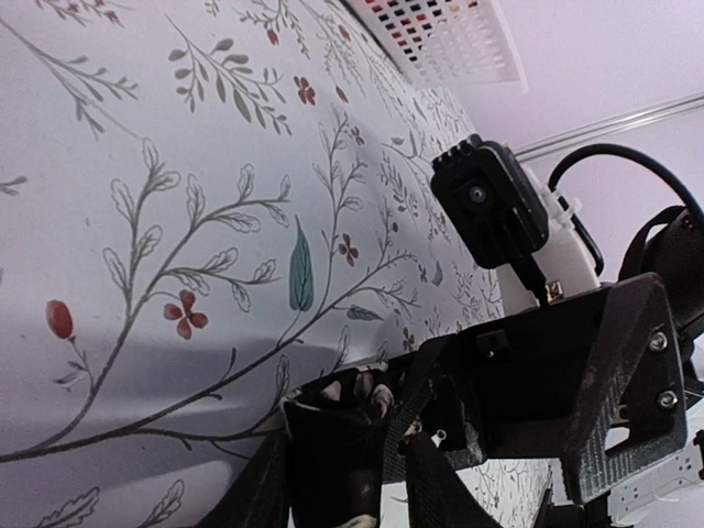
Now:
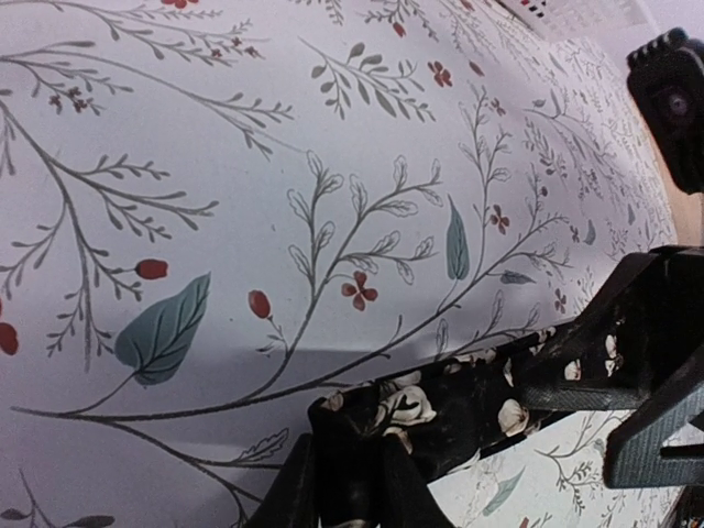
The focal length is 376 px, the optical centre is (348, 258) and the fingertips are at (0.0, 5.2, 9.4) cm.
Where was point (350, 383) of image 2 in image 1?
[172, 430]
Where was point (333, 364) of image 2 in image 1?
[152, 405]
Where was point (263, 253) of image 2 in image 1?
[71, 253]
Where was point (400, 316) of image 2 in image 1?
[234, 349]
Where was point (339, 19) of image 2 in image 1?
[214, 9]
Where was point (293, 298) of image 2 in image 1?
[102, 316]
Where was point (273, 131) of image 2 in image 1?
[110, 107]
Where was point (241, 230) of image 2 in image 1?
[48, 219]
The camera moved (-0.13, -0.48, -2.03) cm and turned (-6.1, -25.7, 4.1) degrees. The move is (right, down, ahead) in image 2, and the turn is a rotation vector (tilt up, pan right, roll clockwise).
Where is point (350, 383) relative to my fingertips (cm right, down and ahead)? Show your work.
In image 1: (172, 430)
Lens distortion: too large to triangulate
Depth ≈ 11.0 cm
Right of the camera = (x - centre x) × depth / focal length = (350 - 348) × 11.0 / 376 = 0.1 cm
Down from the camera = (y - centre y) × depth / focal length = (383 - 258) × 11.0 / 376 = 3.7 cm
From the fingertips = (right, down, depth) - fingertips = (0.1, 3.7, 11.0) - (0.0, 5.2, 9.4) = (0.1, -1.5, 1.6) cm
Would the fingertips close on that exact spot? no
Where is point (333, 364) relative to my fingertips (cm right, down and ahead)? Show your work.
In image 1: (152, 405)
Lens distortion: too large to triangulate
Depth ≈ 10.9 cm
Right of the camera = (x - centre x) × depth / focal length = (333 - 348) × 10.9 / 376 = -0.4 cm
Down from the camera = (y - centre y) × depth / focal length = (364 - 258) × 10.9 / 376 = 3.1 cm
From the fingertips = (right, down, depth) - fingertips = (-0.4, 3.1, 10.9) - (0.0, 5.2, 9.4) = (-0.4, -2.1, 1.5) cm
Would the fingertips close on that exact spot? no
